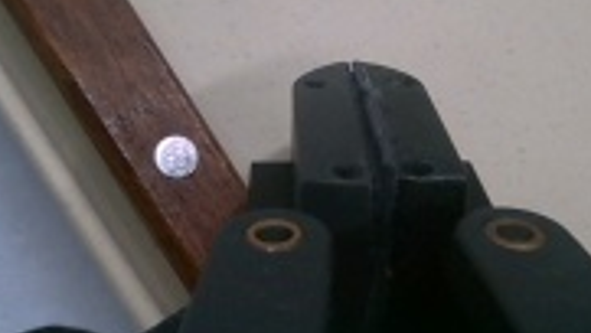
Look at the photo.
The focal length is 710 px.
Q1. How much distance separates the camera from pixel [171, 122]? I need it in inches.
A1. I'd say 3.8 inches.

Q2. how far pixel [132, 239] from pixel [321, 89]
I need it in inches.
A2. About 1.4 inches apart.

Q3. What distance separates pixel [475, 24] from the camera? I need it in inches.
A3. It's roughly 5.2 inches from the lens.

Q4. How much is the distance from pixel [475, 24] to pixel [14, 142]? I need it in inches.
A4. Roughly 3.3 inches.

